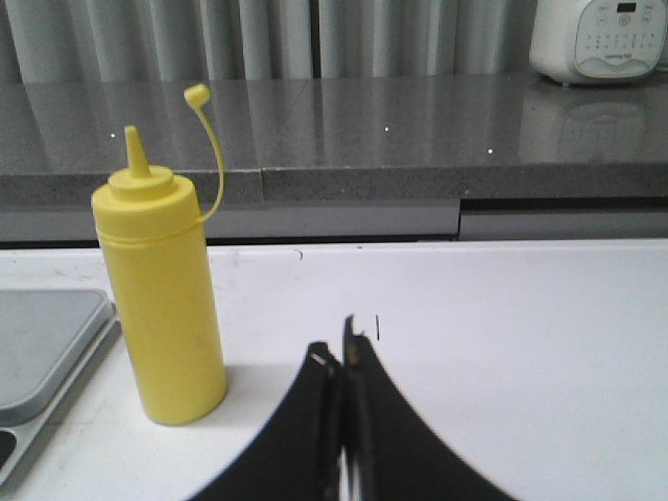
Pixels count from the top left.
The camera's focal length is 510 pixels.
**Question:** Depth estimate for the white appliance located at (605, 37), please.
[A] 135.9 centimeters [B] 78.1 centimeters
**Answer:** [B]

**Question:** Okay, the spot at (340, 304) versus the spot at (532, 402): which one's closer to the camera?
[A] the spot at (532, 402) [B] the spot at (340, 304)
**Answer:** [A]

**Question:** Based on this photo, what's the distance between the white appliance located at (605, 37) and the spot at (340, 304)?
[A] 61.4 centimeters [B] 41.8 centimeters
**Answer:** [A]

**Question:** How far away from the viewer does the spot at (283, 164) sit?
[A] 283.0 centimeters [B] 98.3 centimeters [C] 166.8 centimeters [D] 57.9 centimeters
**Answer:** [D]

**Question:** distance from camera to the spot at (363, 361)?
[A] 5.2 centimeters [B] 9.9 centimeters
**Answer:** [B]

**Question:** I need to know: is the spot at (482, 275) nearer the camera than the spot at (169, 399) is?
[A] No [B] Yes
**Answer:** [A]

**Question:** What depth would a depth sensor at the camera report for the spot at (639, 476)?
[A] 15.1 centimeters [B] 31.6 centimeters [C] 7.2 centimeters
**Answer:** [B]

**Question:** How far are the spot at (639, 476) and the spot at (532, 402) from each other?
[A] 7.8 centimeters [B] 4.4 centimeters [C] 13.7 centimeters
**Answer:** [A]

